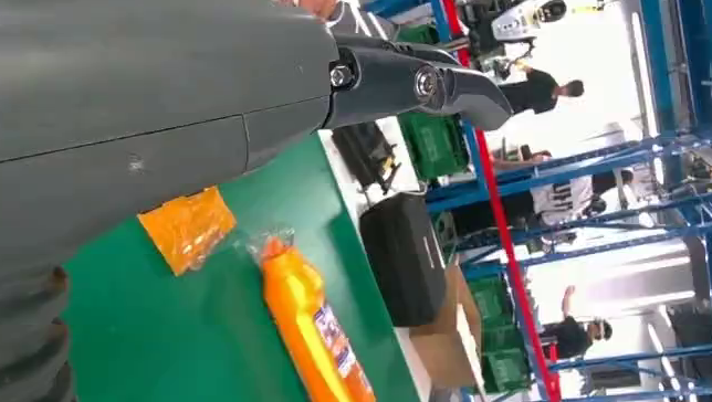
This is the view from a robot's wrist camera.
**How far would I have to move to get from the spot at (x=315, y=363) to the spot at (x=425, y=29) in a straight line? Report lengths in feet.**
About 6.6 feet.

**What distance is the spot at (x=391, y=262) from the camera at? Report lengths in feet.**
About 3.0 feet.

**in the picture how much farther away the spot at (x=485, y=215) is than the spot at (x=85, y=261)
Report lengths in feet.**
About 7.5 feet.

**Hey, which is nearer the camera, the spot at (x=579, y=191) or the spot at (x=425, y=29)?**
The spot at (x=425, y=29).

